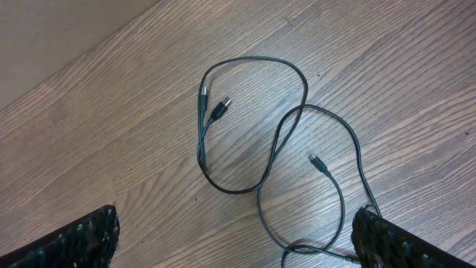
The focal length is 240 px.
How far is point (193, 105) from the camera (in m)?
0.390
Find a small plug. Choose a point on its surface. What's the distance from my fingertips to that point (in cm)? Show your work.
Where the fingertips would meet: at (236, 220), depth: about 9.5 cm
Small plug: at (220, 109), depth: about 37.6 cm
Forward = object depth - fingertip depth = 37.6 - 9.5 = 28.1 cm
Right of the fingertips: about -2.7 cm
Down from the fingertips: about -7.3 cm
Distance = sqrt(forward^2 + right^2 + down^2) = sqrt(28.1^2 + (-2.7)^2 + (-7.3)^2) = 29.2 cm
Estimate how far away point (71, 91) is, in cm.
42.6
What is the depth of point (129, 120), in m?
0.405
